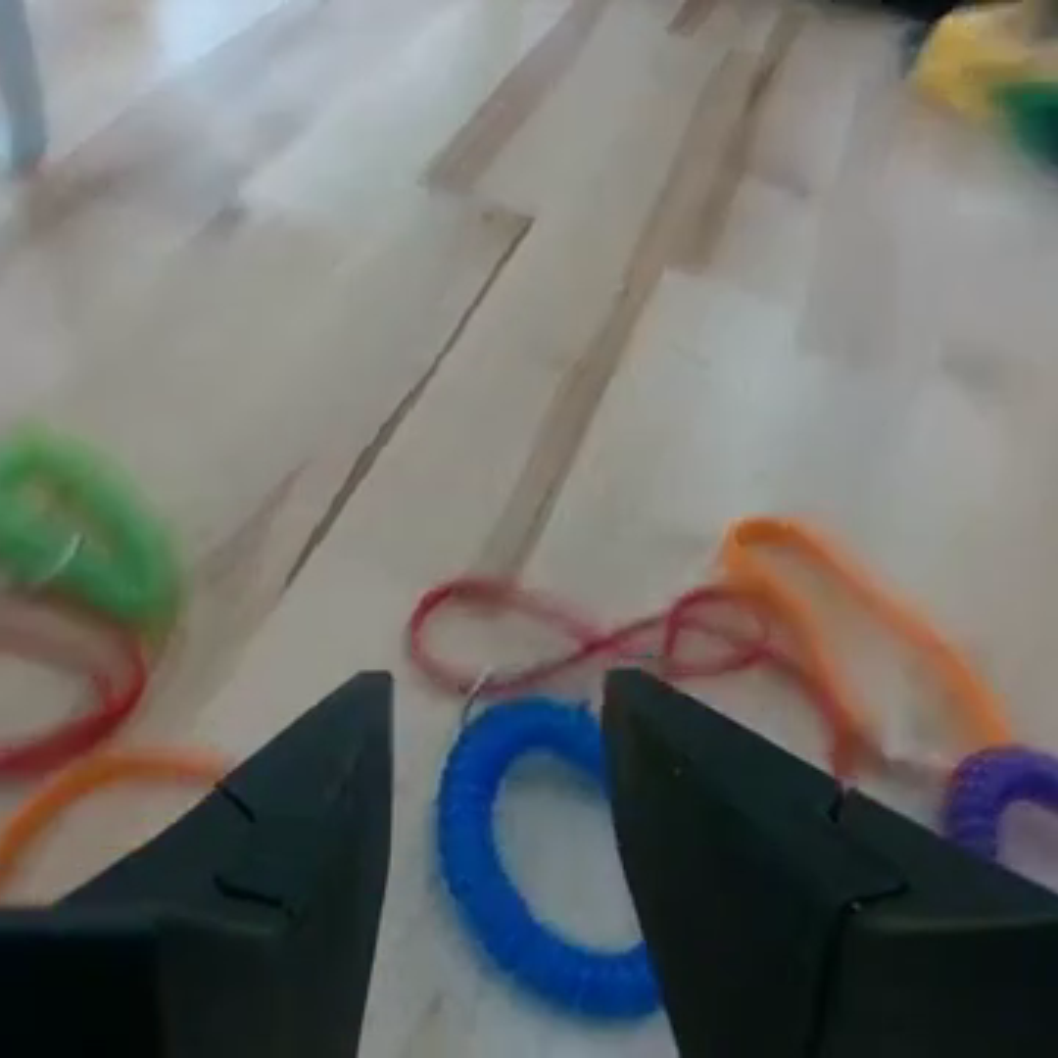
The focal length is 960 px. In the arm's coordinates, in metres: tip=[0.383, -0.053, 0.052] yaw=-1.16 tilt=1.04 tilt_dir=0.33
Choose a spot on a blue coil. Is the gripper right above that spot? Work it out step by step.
Blue coil: at (598, 983)
Where the gripper would land: (422, 908)
Error right in the image ≈ 0.028 m
Error up in the image ≈ -0.013 m
Image right, in the arm's axes = (cos(yaw), sin(yaw)) = (cos(-1.16), sin(-1.16)) = (0.399, -0.917)
Image up, in the arm's axes = (-sin(yaw), cos(yaw)) = (0.917, 0.399)
Move = error right × image right + error up × image up = 0.028 × (0.399, -0.917) + (-0.013) × (0.917, 0.399) = (-0.001, -0.031) m
Goal = tip + move = (0.383, -0.053) + (-0.001, -0.031) = (0.382, -0.084) m
Length of the move = √((-0.001)² + (-0.031)²) = 0.031 m
Lined up (within 0.02 m)? 0.031 ≥ 0.02, so no
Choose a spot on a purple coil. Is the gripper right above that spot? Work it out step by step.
Purple coil: at (1003, 777)
Where the gripper would land: (422, 908)
Error right in the image ≈ 0.110 m
Error up in the image ≈ 0.024 m
Image right, in the arm's axes = (cos(yaw), sin(yaw)) = (cos(-1.16), sin(-1.16)) = (0.399, -0.917)
Image up, in the arm's axes = (-sin(yaw), cos(yaw)) = (0.917, 0.399)
Move = error right × image right + error up × image up = 0.110 × (0.399, -0.917) + 0.024 × (0.917, 0.399) = (0.066, -0.091) m
Goal = tip + move = (0.383, -0.053) + (0.066, -0.091) = (0.449, -0.144) m
Length of the move = √(0.066² + (-0.091)²) = 0.112 m
Lined up (within 0.02 m)? 0.112 ≥ 0.02, so no
